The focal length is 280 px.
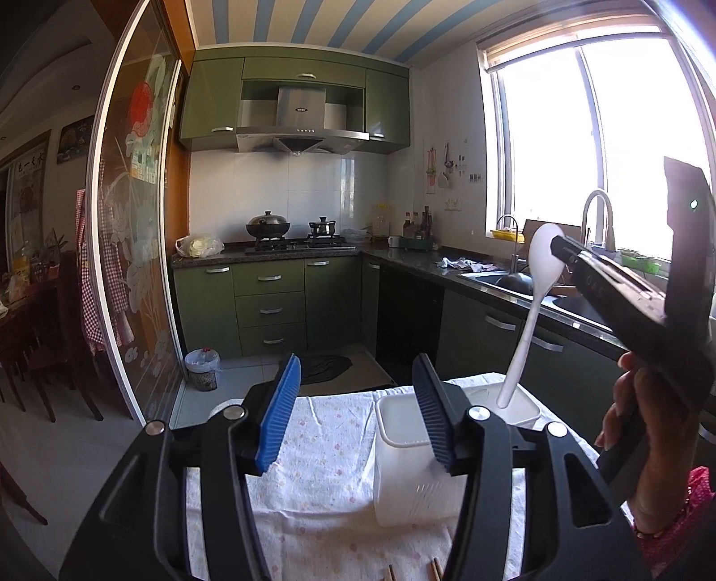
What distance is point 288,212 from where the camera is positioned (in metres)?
2.155

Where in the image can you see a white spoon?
[530, 312]

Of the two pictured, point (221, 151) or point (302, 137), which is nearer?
point (302, 137)

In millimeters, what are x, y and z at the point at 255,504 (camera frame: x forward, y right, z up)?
(239, -119, -252)

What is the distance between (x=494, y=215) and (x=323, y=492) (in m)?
1.678

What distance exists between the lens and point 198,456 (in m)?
0.059

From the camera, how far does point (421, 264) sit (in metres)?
1.352

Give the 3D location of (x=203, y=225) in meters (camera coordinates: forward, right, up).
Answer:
(1.927, -1.225, 0.542)

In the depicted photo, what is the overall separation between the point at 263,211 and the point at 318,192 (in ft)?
1.615

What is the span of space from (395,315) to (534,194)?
3.541 feet

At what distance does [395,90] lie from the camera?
1791 millimetres

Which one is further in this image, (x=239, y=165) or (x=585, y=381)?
(x=239, y=165)

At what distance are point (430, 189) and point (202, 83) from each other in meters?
1.897

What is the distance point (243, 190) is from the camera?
197.7 centimetres

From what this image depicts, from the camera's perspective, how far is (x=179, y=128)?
1.367 m

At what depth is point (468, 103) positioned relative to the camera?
4.584ft

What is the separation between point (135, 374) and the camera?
845 mm

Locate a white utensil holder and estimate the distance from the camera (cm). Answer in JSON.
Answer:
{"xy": [414, 465], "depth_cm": 17.8}

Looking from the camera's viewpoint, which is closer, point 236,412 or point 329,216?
point 236,412

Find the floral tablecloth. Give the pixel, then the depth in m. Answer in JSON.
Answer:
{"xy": [321, 456], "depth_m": 0.331}
